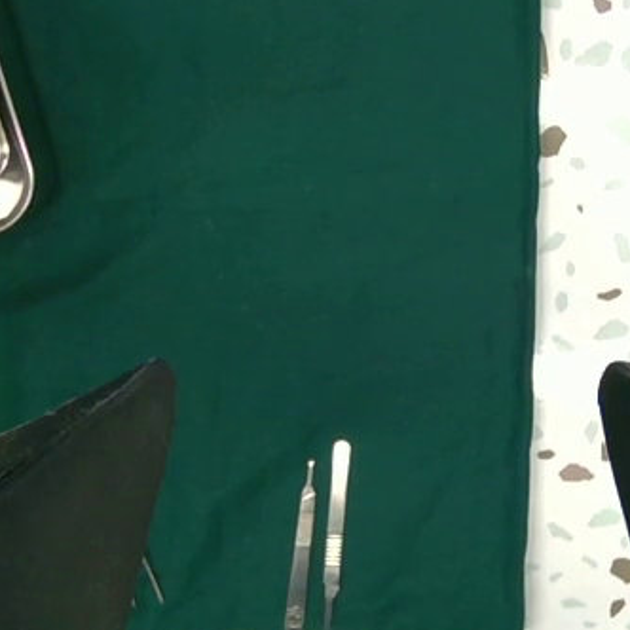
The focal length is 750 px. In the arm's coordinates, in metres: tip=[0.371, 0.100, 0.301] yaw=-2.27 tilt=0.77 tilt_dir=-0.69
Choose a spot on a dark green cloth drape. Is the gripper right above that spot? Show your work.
Dark green cloth drape: at (266, 31)
Spot straight below the gripper: (395, 268)
Error right in the picture ≈ -0.072 m
Error up in the picture ≈ 0.133 m
Picture right, in the arm's axes = (cos(yaw), sin(yaw)) = (cos(-2.27), sin(-2.27)) = (-0.644, -0.765)
Picture up, in the arm's axes = (-sin(yaw), cos(yaw)) = (0.765, -0.644)
Move = error right * picture right + error up * picture up = -0.072 * (-0.644, -0.765) + 0.133 * (0.765, -0.644) = (0.148, -0.031) m
Target = tip + move = (0.371, 0.100) + (0.148, -0.031) = (0.519, 0.069) m
Length of the move = sqrt(0.148^2 + (-0.031)^2) = 0.151 m
Lined up (within 0.02 m)? 0.151 >= 0.02, so no
